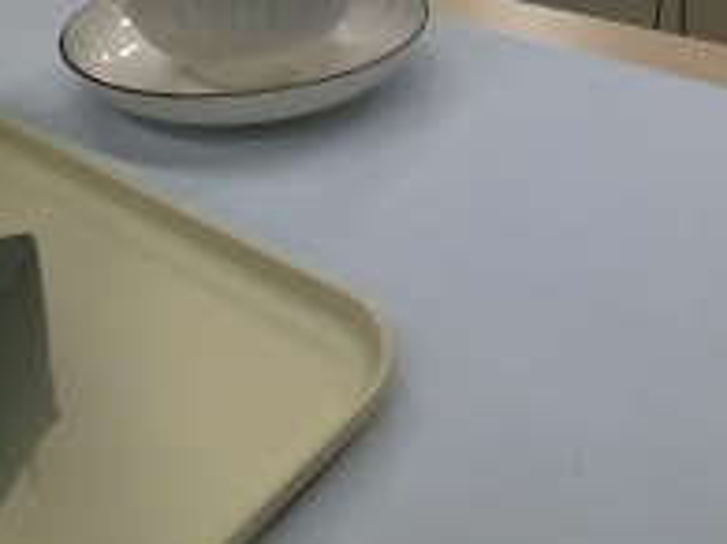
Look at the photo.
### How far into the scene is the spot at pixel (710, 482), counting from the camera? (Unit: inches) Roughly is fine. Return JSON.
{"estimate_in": 8}

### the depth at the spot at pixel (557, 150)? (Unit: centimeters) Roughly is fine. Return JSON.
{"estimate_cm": 34}

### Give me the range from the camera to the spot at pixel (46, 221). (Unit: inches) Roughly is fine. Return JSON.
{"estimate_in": 12}

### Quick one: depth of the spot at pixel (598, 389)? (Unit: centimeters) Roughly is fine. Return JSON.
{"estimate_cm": 24}

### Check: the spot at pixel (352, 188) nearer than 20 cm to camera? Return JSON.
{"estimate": false}

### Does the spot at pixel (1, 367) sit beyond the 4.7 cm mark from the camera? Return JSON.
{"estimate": true}

